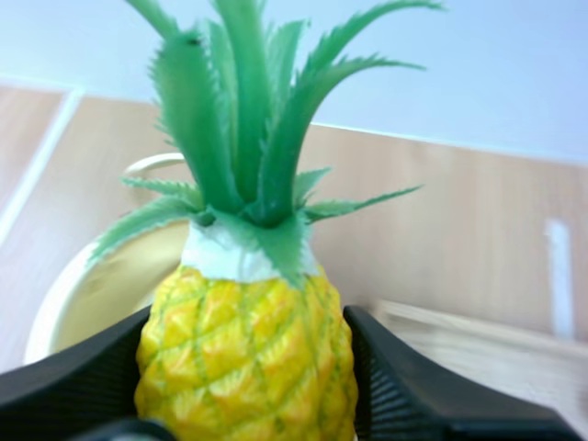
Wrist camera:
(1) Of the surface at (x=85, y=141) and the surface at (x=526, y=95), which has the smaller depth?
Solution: surface at (x=526, y=95)
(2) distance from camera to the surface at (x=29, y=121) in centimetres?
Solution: 34.8
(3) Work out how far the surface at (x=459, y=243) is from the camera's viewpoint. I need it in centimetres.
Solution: 28.2
